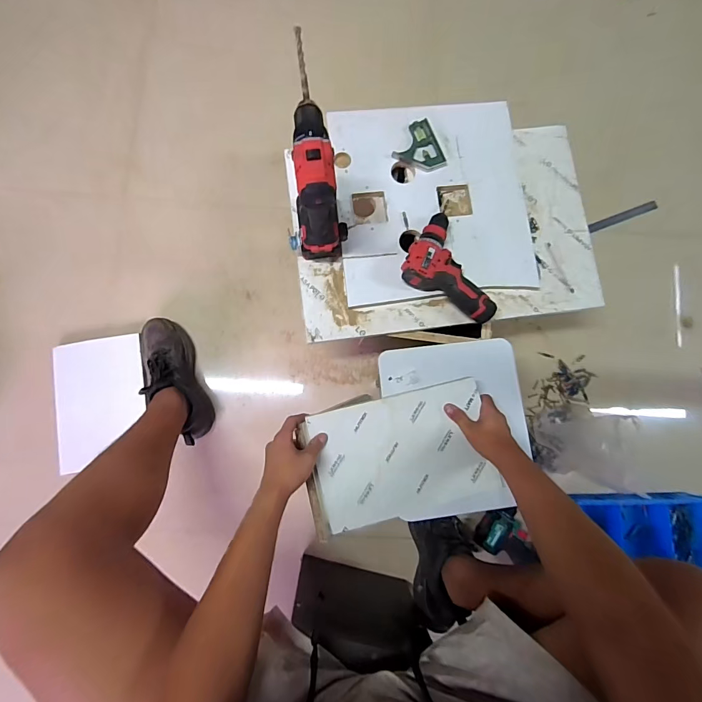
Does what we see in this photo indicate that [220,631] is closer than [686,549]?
Yes

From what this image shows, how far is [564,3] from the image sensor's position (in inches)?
44.06

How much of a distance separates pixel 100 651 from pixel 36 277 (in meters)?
0.866

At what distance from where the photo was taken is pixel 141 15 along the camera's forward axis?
3.447ft

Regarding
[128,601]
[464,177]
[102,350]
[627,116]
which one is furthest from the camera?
[627,116]

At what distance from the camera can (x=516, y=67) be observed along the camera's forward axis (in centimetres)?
107.5

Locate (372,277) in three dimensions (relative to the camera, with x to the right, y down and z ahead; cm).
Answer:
(4.2, -14.2, 73.9)

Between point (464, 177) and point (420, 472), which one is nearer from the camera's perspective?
point (420, 472)

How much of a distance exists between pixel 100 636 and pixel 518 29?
1.555 meters

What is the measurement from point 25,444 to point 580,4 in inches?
75.19

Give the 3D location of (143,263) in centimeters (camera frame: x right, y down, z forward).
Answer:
(-51.1, -21.4, 93.9)

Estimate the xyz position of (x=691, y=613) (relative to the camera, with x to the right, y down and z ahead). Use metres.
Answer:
(0.370, 0.286, 0.415)

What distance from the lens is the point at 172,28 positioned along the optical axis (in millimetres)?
1038

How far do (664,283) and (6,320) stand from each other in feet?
6.032

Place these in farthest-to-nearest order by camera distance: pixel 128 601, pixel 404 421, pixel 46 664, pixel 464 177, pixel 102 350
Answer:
pixel 102 350, pixel 464 177, pixel 404 421, pixel 128 601, pixel 46 664

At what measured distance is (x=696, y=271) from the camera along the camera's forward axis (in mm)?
1133

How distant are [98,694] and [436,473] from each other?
495 mm

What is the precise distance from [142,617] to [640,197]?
1605mm

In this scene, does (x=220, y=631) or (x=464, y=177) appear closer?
(x=220, y=631)

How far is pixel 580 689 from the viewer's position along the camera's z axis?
0.396 meters

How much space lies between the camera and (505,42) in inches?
41.75

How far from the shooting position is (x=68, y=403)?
855mm

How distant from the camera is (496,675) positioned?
1.476 ft
